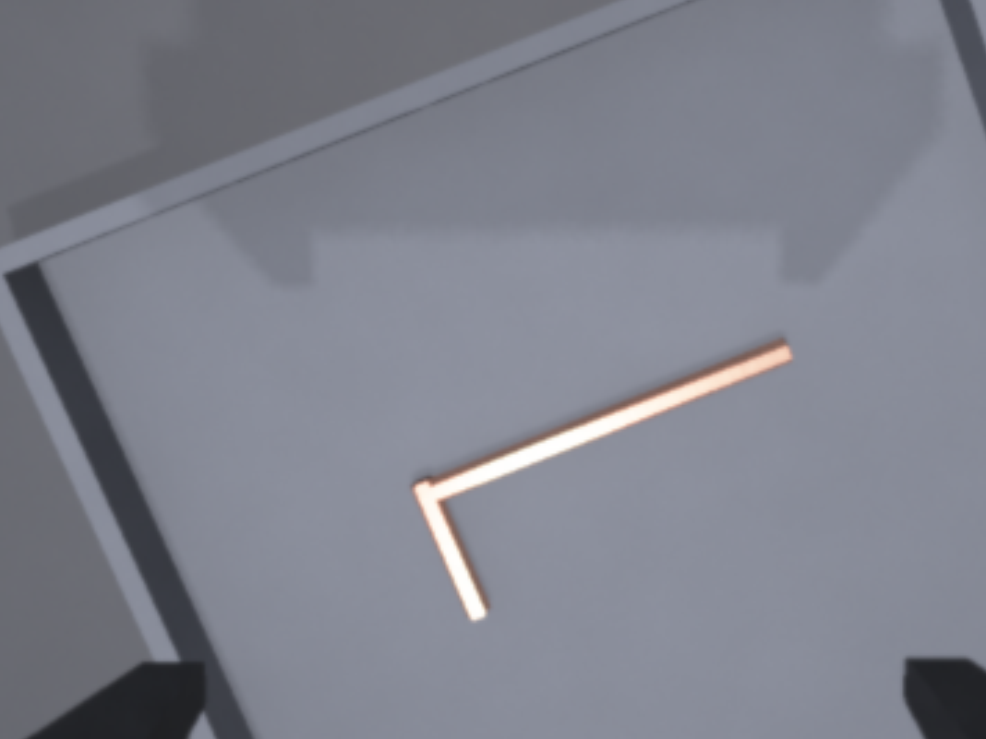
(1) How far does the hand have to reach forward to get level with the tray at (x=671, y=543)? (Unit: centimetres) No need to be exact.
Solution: 7
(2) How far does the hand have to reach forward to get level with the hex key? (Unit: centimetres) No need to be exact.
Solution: 7
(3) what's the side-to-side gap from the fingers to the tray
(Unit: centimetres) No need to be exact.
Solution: 2 to the right
